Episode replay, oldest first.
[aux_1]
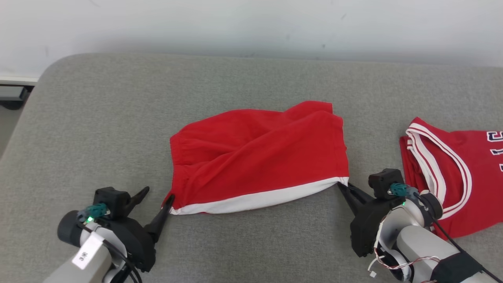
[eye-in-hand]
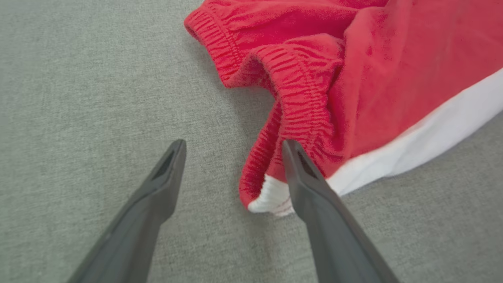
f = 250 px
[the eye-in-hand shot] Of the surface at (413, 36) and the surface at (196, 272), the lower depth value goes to the surface at (196, 272).
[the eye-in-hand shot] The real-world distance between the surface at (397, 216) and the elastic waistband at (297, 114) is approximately 3.1 inches.
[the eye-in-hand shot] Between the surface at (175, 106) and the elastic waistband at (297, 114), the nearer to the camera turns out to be the elastic waistband at (297, 114).
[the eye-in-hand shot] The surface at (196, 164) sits 5.1 inches from the camera.
